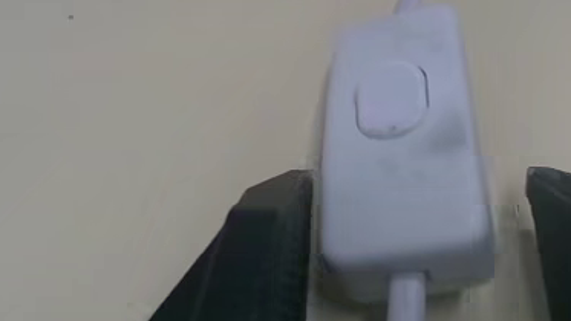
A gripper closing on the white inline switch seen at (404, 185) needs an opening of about 25 mm.
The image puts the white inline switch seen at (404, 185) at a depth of 91 mm.
